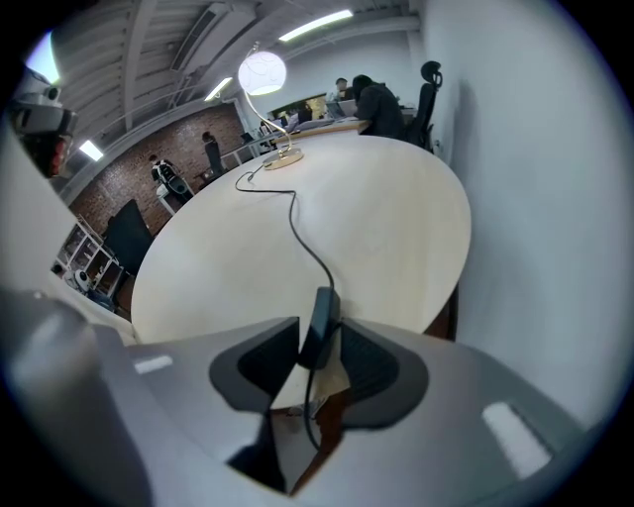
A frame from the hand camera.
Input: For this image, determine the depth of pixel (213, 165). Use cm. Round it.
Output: The camera sees pixel (213, 165) at a depth of 203 centimetres.
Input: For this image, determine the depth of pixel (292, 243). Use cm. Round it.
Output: The camera sees pixel (292, 243) at a depth of 19 centimetres.
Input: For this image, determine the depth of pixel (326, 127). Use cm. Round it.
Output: The camera sees pixel (326, 127) at a depth of 97 centimetres.
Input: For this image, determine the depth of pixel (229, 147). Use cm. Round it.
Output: The camera sees pixel (229, 147) at a depth of 394 centimetres.
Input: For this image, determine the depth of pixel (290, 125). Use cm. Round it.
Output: The camera sees pixel (290, 125) at a depth of 207 centimetres.
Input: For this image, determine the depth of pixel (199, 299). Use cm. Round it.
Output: The camera sees pixel (199, 299) at a depth of 17 centimetres.
